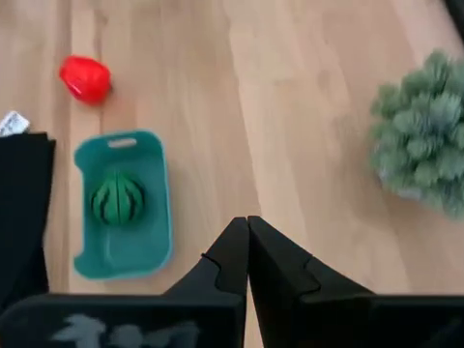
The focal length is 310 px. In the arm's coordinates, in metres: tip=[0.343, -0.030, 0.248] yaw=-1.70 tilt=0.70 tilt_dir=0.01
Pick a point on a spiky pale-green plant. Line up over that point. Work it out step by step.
Spiky pale-green plant: pixel (447, 159)
Where the gripper would land: (251, 266)
Offset right in the picture ≈ 0.161 m
Offset up in the picture ≈ 0.075 m
Picture right, in the arm's axes = (cos(yaw), sin(yaw)) = (cos(-1.70), sin(-1.70)) = (-0.129, -0.992)
Picture up, in the arm's axes = (-sin(yaw), cos(yaw)) = (0.992, -0.129)
Move = offset right * picture right + offset up * picture up = 0.161 * (-0.129, -0.992) + 0.075 * (0.992, -0.129) = (0.054, -0.169) m
Target = tip + move = (0.343, -0.030) + (0.054, -0.169) = (0.397, -0.199) m
Length of the move = sqrt(0.054^2 + (-0.169)^2) = 0.177 m
Lined up before the move (within 0.02 m)? 0.177 >= 0.02, so no
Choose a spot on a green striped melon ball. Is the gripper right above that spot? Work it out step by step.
Green striped melon ball: pixel (118, 199)
Where the gripper would land: (251, 266)
Offset right in the picture ≈ -0.135 m
Offset up in the picture ≈ 0.064 m
Picture right, in the arm's axes = (cos(yaw), sin(yaw)) = (cos(-1.70), sin(-1.70)) = (-0.129, -0.992)
Picture up, in the arm's axes = (-sin(yaw), cos(yaw)) = (0.992, -0.129)
Move = offset right * picture right + offset up * picture up = -0.135 * (-0.129, -0.992) + 0.064 * (0.992, -0.129) = (0.081, 0.126) m
Target = tip + move = (0.343, -0.030) + (0.081, 0.126) = (0.424, 0.096) m
Length of the move = sqrt(0.081^2 + 0.126^2) = 0.150 m
Lined up (within 0.02 m)? 0.150 >= 0.02, so no
